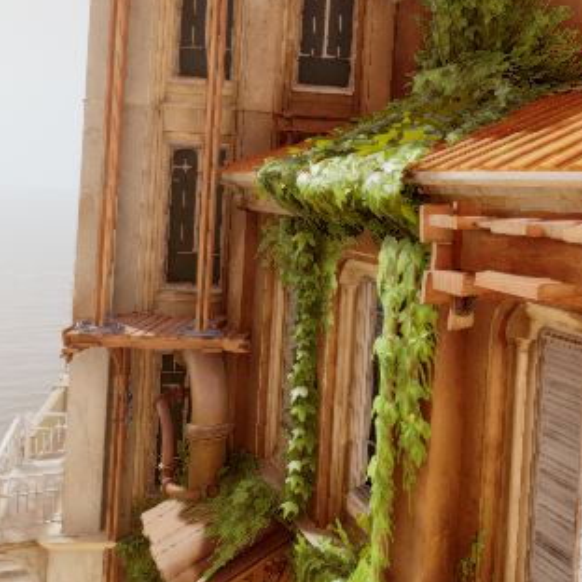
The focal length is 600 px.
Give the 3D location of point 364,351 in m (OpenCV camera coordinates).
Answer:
(0.96, 0.72, 7.58)

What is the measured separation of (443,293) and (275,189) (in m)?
4.84

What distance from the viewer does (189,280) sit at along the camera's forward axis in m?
11.9

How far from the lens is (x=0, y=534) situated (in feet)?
40.8

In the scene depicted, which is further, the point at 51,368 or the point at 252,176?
the point at 51,368

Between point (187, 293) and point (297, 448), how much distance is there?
178 inches

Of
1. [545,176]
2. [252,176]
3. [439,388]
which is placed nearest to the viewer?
[545,176]

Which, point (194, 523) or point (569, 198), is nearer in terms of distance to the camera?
point (569, 198)

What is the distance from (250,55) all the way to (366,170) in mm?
6523

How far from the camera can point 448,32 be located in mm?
8243

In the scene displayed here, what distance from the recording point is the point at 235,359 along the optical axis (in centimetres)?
1032

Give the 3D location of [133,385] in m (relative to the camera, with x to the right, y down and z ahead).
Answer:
(-2.71, 1.58, 11.88)

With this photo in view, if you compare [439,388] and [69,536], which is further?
[69,536]

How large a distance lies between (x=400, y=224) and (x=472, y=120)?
1.62m

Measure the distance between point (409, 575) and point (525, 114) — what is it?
14.6ft

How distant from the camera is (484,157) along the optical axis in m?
4.25

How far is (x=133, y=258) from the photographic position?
37.8ft

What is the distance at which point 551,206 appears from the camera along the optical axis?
3.96 m

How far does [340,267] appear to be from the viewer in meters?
7.45

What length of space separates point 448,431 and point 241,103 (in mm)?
7588

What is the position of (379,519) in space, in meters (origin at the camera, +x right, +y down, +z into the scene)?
(0.86, 2.04, 5.76)

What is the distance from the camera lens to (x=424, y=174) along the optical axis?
4646mm

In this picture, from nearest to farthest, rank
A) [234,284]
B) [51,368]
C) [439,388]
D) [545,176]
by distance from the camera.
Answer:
1. [545,176]
2. [439,388]
3. [234,284]
4. [51,368]
